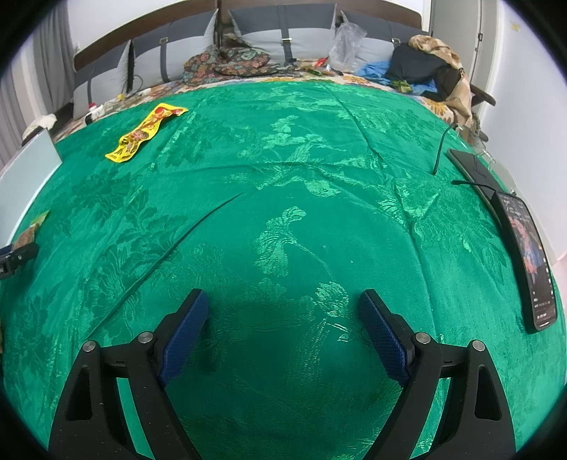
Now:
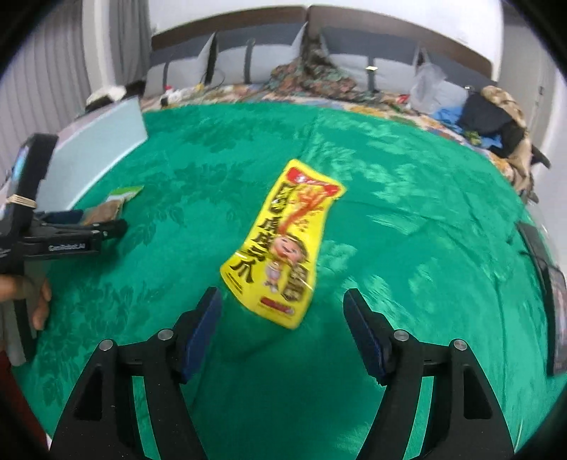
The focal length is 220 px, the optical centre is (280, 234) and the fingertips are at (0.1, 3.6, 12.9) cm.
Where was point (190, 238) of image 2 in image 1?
[73, 245]
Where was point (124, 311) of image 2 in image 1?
[36, 317]
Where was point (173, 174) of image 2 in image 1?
[71, 191]
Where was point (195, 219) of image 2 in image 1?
[77, 227]
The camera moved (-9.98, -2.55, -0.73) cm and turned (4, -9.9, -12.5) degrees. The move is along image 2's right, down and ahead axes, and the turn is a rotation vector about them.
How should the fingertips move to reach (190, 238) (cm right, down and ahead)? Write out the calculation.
Same point in image 1: (73, 245)
Lens distortion: too large to triangulate
Depth ≈ 18.6 cm
Right of the camera ≈ -8.1 cm
Down from the camera ≈ 0.4 cm
From the fingertips = (right, down, depth) − fingertips = (-8.1, 0.4, 18.6) − (0.1, 3.6, 12.9) = (-8.2, -3.2, 5.7) cm
If I closed now, would that point be between the fingertips? no
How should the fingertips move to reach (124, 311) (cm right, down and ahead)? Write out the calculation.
Same point in image 1: (36, 317)
Lens distortion: too large to triangulate
Depth ≈ 13.4 cm
Right of the camera ≈ -12.4 cm
Down from the camera ≈ 6.2 cm
From the fingertips = (right, down, depth) − fingertips = (-12.4, 6.2, 13.4) − (0.1, 3.6, 12.9) = (-12.5, 2.6, 0.5) cm
If I closed now, would that point be between the fingertips? no
